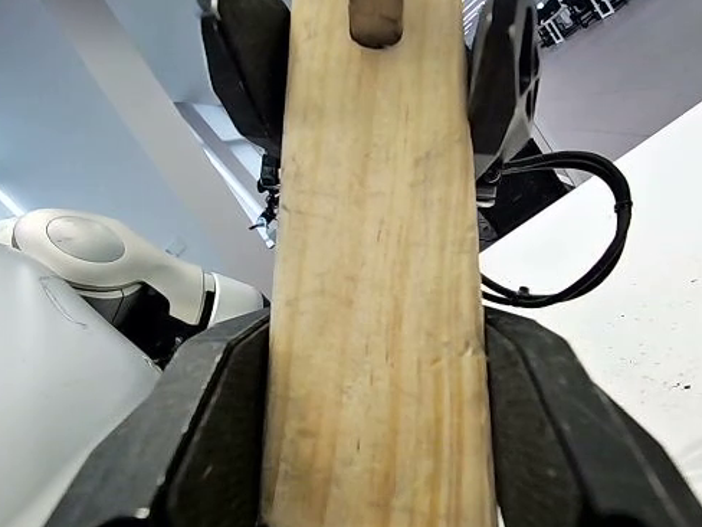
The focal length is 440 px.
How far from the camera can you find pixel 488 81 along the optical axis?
0.095m

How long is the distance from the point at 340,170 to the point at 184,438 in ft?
0.196

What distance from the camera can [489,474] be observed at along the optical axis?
6.9 cm

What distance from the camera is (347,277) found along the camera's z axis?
0.279 ft

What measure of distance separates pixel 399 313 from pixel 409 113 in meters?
0.045

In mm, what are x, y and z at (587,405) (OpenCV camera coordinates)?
(33, 20, 57)

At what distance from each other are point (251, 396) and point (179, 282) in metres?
0.250

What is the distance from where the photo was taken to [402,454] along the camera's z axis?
2.82 inches

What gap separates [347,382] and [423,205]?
38 mm

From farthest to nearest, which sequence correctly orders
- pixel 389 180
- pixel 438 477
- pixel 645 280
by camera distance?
pixel 645 280 → pixel 389 180 → pixel 438 477

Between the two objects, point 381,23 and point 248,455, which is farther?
point 381,23

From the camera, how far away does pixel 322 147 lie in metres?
0.097

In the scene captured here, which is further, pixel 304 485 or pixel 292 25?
pixel 292 25

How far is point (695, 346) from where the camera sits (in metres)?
0.272

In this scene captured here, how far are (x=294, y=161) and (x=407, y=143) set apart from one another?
25mm

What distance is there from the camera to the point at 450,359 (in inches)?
3.00

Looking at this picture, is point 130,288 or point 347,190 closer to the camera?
point 347,190

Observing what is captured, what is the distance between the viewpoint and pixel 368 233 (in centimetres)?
8.8

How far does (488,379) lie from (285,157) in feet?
0.204

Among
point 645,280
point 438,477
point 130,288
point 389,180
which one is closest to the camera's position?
point 438,477

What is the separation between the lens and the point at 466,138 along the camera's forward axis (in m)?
0.094

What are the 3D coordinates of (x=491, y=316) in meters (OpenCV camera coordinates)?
(0.027, 0.010, 0.083)

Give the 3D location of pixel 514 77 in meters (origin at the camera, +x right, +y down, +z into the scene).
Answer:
(0.035, -0.040, 0.095)
